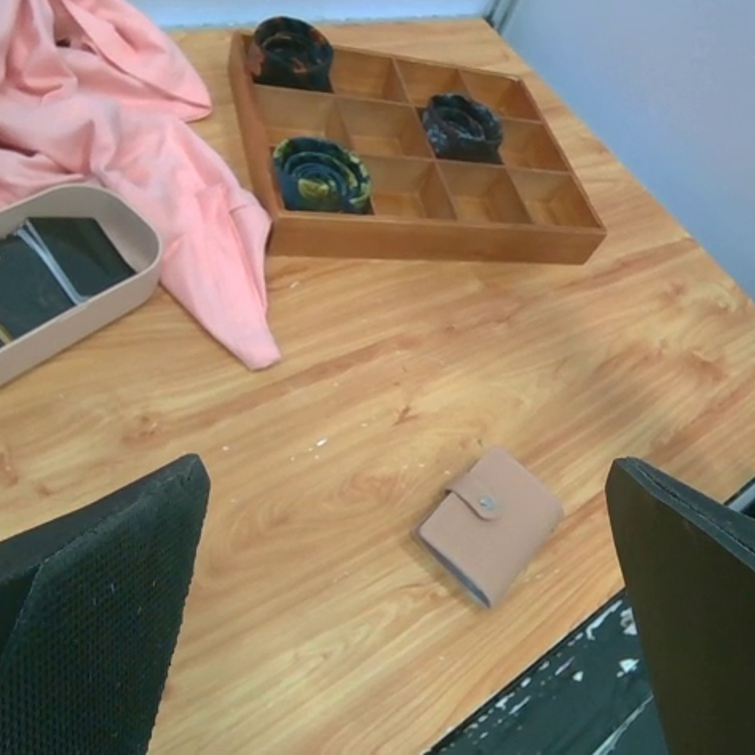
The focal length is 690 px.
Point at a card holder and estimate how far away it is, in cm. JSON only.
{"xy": [484, 532], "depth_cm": 49.1}
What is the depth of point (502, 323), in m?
0.653
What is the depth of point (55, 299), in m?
0.473
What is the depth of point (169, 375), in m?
0.502
